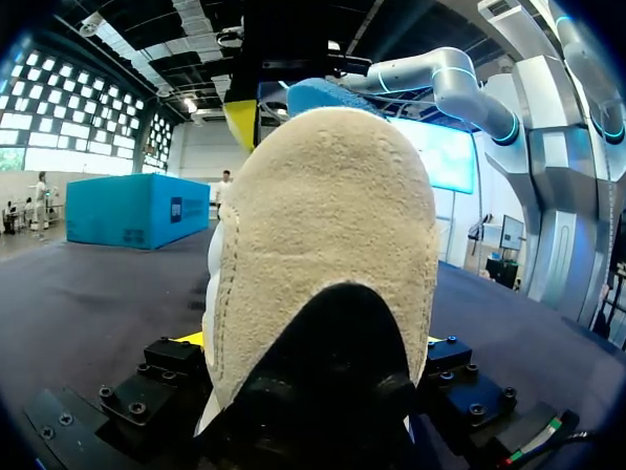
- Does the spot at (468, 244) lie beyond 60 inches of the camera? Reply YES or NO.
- YES
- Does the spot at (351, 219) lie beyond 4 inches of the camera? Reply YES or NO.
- NO
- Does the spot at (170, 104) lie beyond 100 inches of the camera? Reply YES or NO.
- YES
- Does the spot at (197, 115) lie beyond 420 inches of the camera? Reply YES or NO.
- NO
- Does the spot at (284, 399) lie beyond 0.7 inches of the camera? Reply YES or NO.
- YES
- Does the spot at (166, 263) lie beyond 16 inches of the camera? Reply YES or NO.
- NO
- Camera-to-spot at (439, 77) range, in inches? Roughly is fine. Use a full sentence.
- Relative to the camera, the spot at (439, 77) sits at a depth of 14 inches.
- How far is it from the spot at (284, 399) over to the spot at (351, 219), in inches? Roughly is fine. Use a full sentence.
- Going straight from the spot at (284, 399) to the spot at (351, 219) covers 2 inches.
